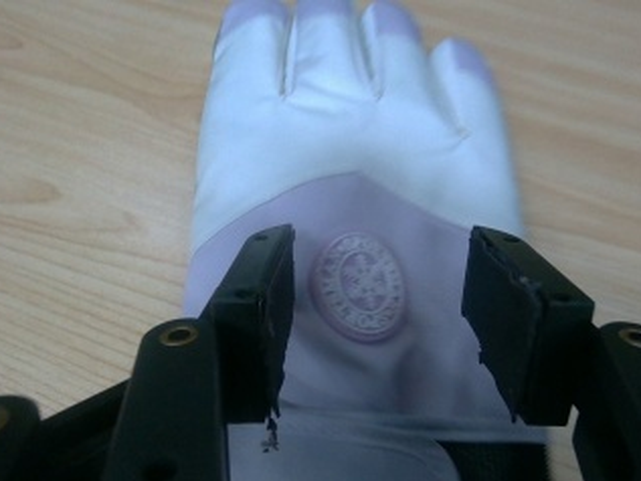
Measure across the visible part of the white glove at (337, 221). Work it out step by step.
True span ≈ 10.5 cm
Edges: (195, 221), (520, 221)
Apparent span = 520 − 195 = 325 px
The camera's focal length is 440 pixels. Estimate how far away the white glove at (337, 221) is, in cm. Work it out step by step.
Depth = focal length × true span ÷ apparent span = 440 × 10.5 ÷ 325 = 14.2 cm
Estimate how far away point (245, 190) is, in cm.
13.2
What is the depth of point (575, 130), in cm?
18.6
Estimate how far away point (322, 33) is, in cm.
16.0
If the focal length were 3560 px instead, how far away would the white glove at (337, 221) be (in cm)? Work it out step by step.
Depth = focal length × true span ÷ apparent span = 3560 × 10.5 ÷ 325 = 115.0 cm
